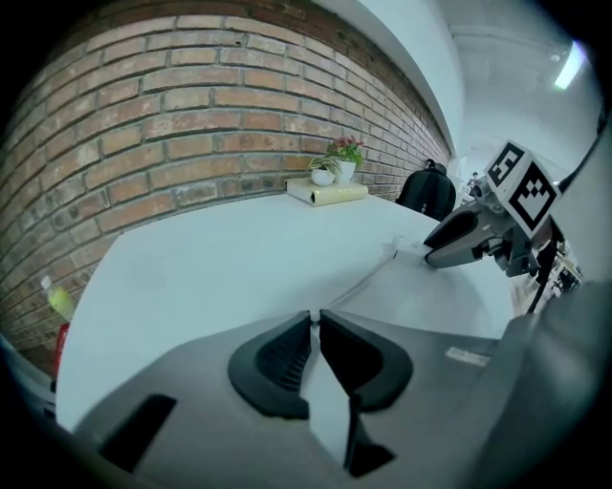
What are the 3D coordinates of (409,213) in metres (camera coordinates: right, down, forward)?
(0.299, -0.085, 0.379)

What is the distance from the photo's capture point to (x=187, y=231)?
0.744ft

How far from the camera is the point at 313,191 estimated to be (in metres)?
0.338

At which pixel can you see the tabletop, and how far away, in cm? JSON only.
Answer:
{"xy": [219, 258], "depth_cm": 17.8}

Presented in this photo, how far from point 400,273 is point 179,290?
0.901ft

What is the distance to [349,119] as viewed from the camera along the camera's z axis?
443 mm

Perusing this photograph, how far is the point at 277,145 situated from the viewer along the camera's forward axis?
1.189ft

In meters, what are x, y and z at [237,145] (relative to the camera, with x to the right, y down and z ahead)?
(-0.183, -0.244, 0.303)

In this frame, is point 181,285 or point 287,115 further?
point 287,115

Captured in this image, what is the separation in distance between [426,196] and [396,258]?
29.47 inches

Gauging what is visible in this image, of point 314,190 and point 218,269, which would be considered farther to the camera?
point 314,190

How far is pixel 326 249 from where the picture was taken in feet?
0.696

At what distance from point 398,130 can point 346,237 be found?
87.5 cm

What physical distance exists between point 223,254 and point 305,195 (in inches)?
9.82

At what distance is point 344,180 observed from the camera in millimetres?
422

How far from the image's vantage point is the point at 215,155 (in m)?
0.284

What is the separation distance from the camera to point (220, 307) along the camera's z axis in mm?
120

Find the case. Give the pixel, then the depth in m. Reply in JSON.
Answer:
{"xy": [411, 249], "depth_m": 0.189}

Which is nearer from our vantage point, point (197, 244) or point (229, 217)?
point (197, 244)
